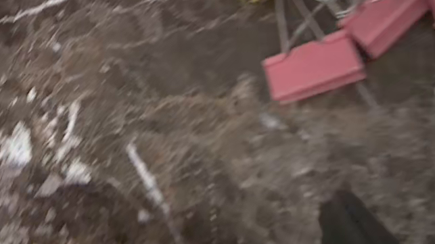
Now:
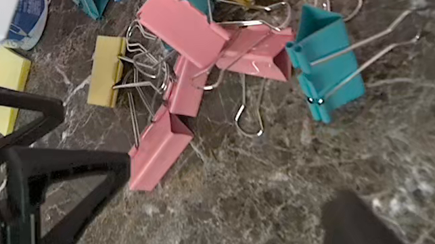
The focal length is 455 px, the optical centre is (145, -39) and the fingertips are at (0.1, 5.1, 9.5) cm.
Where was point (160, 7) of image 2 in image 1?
out of view
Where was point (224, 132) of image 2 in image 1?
[415, 92]
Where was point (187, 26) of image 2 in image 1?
out of view
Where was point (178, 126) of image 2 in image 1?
[360, 61]
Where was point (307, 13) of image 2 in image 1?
out of view
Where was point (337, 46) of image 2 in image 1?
out of view
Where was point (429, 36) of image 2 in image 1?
out of view
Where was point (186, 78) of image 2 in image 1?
[398, 20]
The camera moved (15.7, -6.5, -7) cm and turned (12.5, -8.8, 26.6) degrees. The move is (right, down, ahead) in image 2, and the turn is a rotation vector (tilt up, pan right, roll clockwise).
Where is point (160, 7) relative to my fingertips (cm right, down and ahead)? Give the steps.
In image 1: out of view, so can't triangulate
Depth by eye ≈ 26.3 cm
Right of the camera ≈ 0.9 cm
Down from the camera ≈ 2.5 cm
From the fingertips = (right, down, depth) - fingertips = (0.9, 2.5, 26.3) - (0.1, 5.1, 9.5) = (0.8, -2.6, 16.8) cm
Between the fingers? no
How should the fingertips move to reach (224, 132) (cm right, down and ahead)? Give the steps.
In image 1: (415, 92)
Lens distortion: small
Corrected for the turn = (415, 92) rotated by (-12.5, 8.8, -26.6) degrees = (603, 43)
Parallax in x = 603 - 224 = 379 px
Pixels from centre = 603 - 145 = 458 px
Depth = (focal length × move right - pixels from centre × move ahead) / parallax = (455 × 15.7 - 458 × (-7)) / 379 = (7143.5 - (-3206)) / 379 = 10349.5 / 379 = 27.3 cm
Right of the camera ≈ 4.8 cm
Down from the camera ≈ 9.6 cm
From the fingertips = (right, down, depth) - fingertips = (4.8, 9.6, 27.3) - (0.1, 5.1, 9.5) = (4.7, 4.5, 17.8) cm
Between the fingers? no
